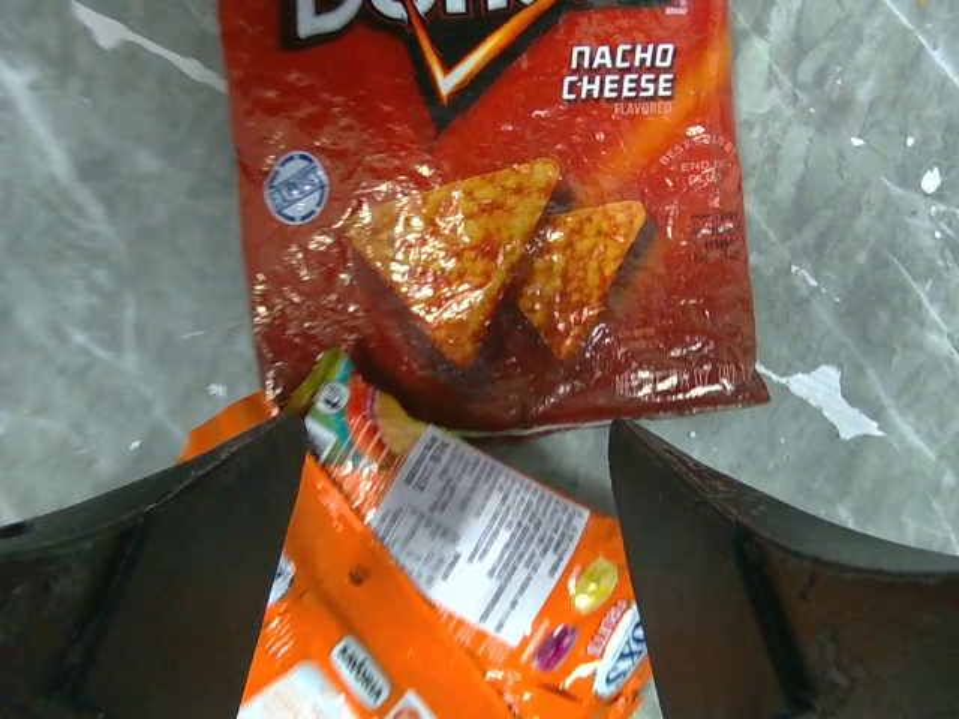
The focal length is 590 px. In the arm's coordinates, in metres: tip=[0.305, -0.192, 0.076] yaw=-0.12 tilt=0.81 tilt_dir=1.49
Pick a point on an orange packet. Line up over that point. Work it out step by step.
Orange packet: pixel (450, 599)
Going straight down, the gripper lands at: (491, 409)
Offset right in the image ≈ -0.011 m
Offset up in the image ≈ -0.057 m
Image right, in the arm's axes = (cos(yaw), sin(yaw)) = (cos(-0.12), sin(-0.12)) = (0.993, -0.120)
Image up, in the arm's axes = (-sin(yaw), cos(yaw)) = (0.120, 0.993)
Move = offset right × image right + offset up × image up = -0.011 × (0.993, -0.120) + (-0.057) × (0.120, 0.993) = (-0.018, -0.055) m
Target = tip + move = (0.305, -0.192) + (-0.018, -0.055) = (0.287, -0.247) m
Distance to move = √((-0.018)² + (-0.055)²) = 0.058 m
Lined up before moving (within 0.02 m)? 0.058 ≥ 0.02, so no
